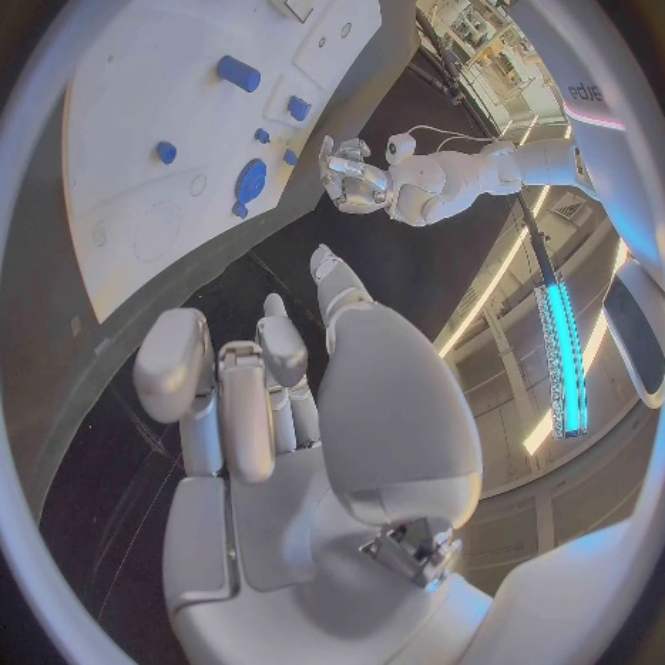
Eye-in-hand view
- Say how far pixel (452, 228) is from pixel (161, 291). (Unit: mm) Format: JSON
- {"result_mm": 1310}
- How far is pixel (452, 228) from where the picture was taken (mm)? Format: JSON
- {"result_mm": 966}
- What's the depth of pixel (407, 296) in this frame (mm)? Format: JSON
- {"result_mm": 1090}
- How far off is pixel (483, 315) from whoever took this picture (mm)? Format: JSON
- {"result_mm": 2116}
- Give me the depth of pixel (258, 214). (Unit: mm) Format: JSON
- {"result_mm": 355}
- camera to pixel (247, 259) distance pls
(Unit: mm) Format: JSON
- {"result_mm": 852}
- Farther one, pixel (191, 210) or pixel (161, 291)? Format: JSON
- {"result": "pixel (161, 291)"}
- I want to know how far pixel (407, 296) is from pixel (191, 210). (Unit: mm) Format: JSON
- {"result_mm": 1106}
